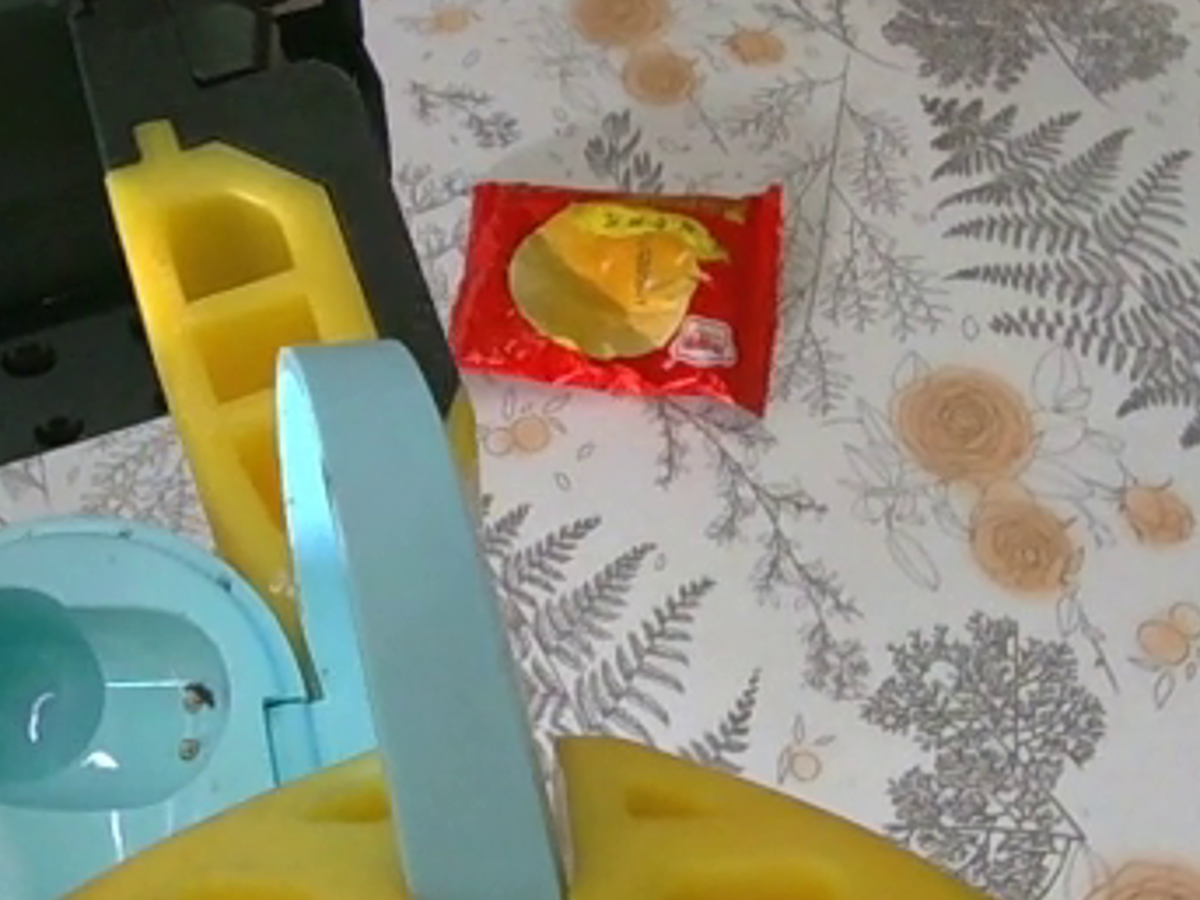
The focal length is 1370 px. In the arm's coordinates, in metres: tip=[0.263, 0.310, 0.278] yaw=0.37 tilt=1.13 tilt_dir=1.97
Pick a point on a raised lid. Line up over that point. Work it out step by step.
Raised lid: pixel (411, 611)
Going straight down, the gripper lands at: (503, 810)
Offset right in the picture ≈ -0.004 m
Offset up in the picture ≈ 0.001 m
Picture right, in the arm's axes = (cos(yaw), sin(yaw)) = (cos(0.37), sin(0.37)) = (0.932, 0.362)
Picture up, in the arm's axes = (-sin(yaw), cos(yaw)) = (-0.362, 0.932)
Move = offset right × picture right + offset up × picture up = -0.004 × (0.932, 0.362) + 0.001 × (-0.362, 0.932) = (-0.004, -0.001) m
Goal = tip + move = (0.263, 0.310) + (-0.004, -0.001) = (0.259, 0.309) m
Length of the move = √((-0.004)² + (-0.001)²) = 0.004 m
Lined up to begin with (within 0.02 m)? 0.004 < 0.02, so yes
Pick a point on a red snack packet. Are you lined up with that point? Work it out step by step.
Red snack packet: pixel (624, 295)
Going straight down, the gripper lands at: (503, 810)
Offset right in the picture ≈ 0.026 m
Offset up in the picture ≈ 0.241 m
Picture right, in the arm's axes = (cos(yaw), sin(yaw)) = (cos(0.37), sin(0.37)) = (0.932, 0.362)
Picture up, in the arm's axes = (-sin(yaw), cos(yaw)) = (-0.362, 0.932)
Move = offset right × picture right + offset up × picture up = 0.026 × (0.932, 0.362) + 0.241 × (-0.362, 0.932) = (-0.063, 0.234) m
Goal = tip + move = (0.263, 0.310) + (-0.063, 0.234) = (0.200, 0.544) m
Length of the move = √((-0.063)² + 0.234²) = 0.242 m
Lined up (within 0.02 m)? 0.242 ≥ 0.02, so no
